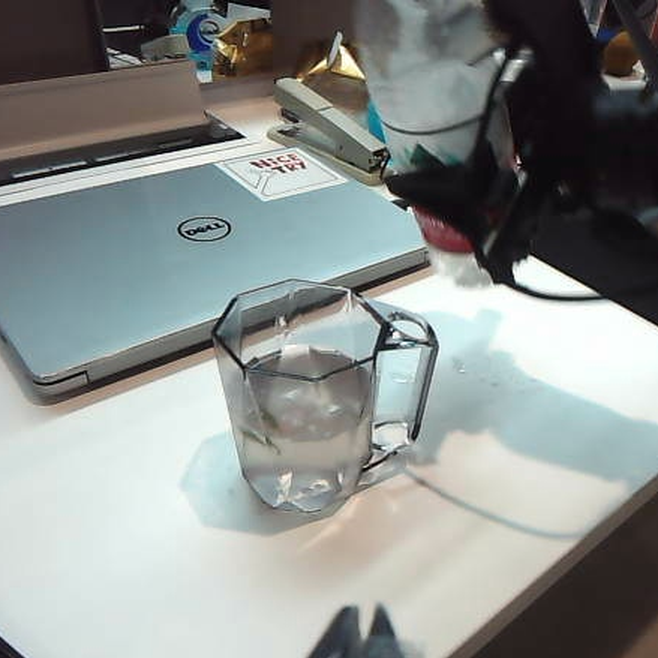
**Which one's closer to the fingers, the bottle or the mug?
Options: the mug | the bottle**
the mug

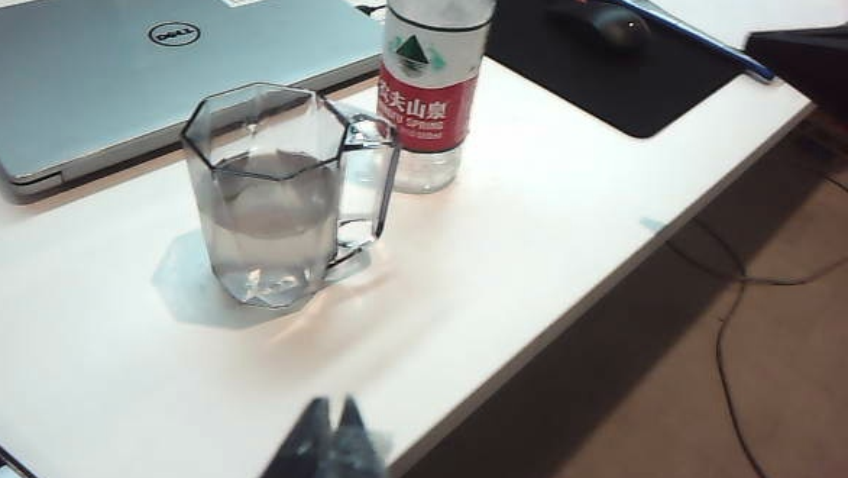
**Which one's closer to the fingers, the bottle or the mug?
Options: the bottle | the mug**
the mug

